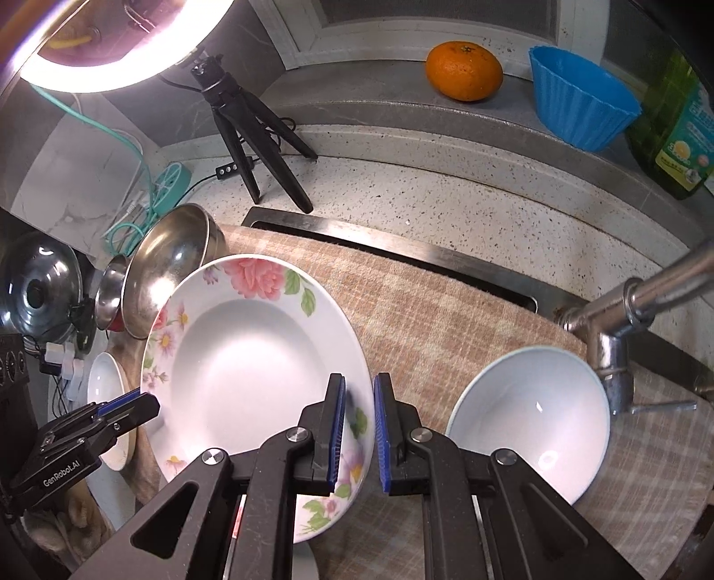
Between the spot at (256, 109) and the spot at (506, 443), the nearer to the camera turns out to be the spot at (506, 443).
The camera depth at the spot at (545, 287) is 21.9cm.
Depth-wise, the spot at (276, 176) exceeds the spot at (300, 305) by 11.2cm.
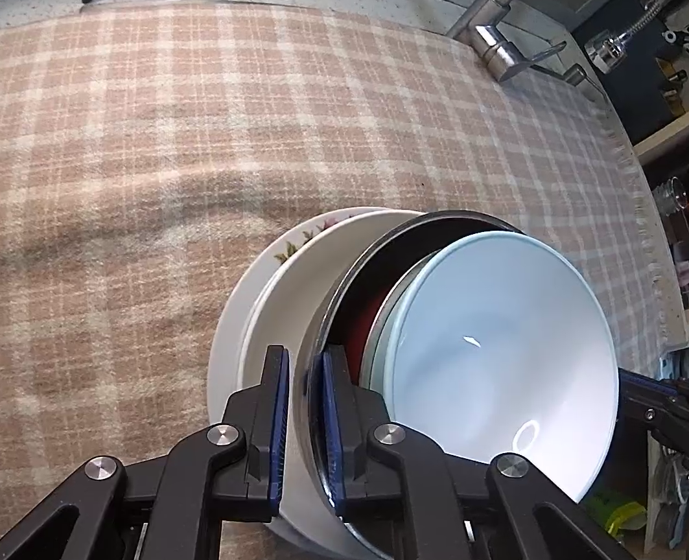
Between the spot at (468, 352) and the spot at (590, 65), the nearer to the camera turns out to be the spot at (468, 352).
The camera depth at the spot at (350, 546) is 14.8cm.
Depth-wise, the spot at (37, 217) exceeds the spot at (312, 383) by 5.5cm.
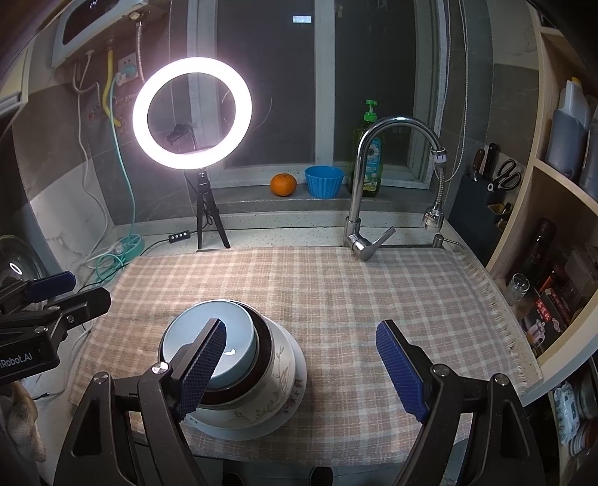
Between the spot at (444, 378) and the spot at (308, 198), the nearer to the camera turns out to be the spot at (444, 378).
The camera depth at the spot at (289, 132) is 62.7cm.
Depth-wise, the spot at (434, 189) exceeds the spot at (458, 366) by 38.5cm.
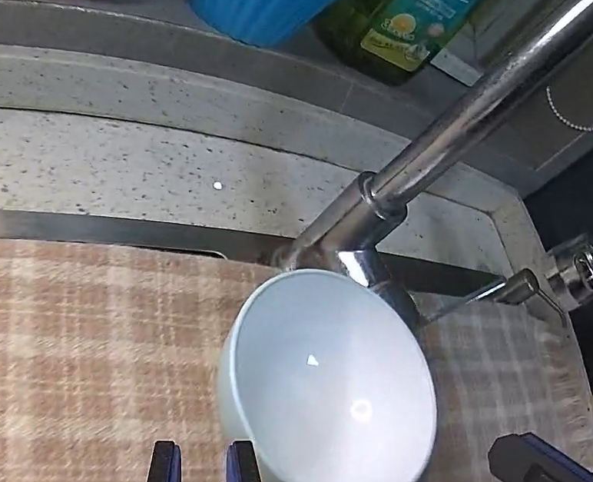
Between the spot at (262, 131) and the spot at (317, 351), the nearer to the camera turns out to be the spot at (317, 351).
The camera depth at the spot at (86, 378) is 19.1cm.
Depth-wise, the spot at (329, 36) exceeds the spot at (60, 83) by 9.5cm.
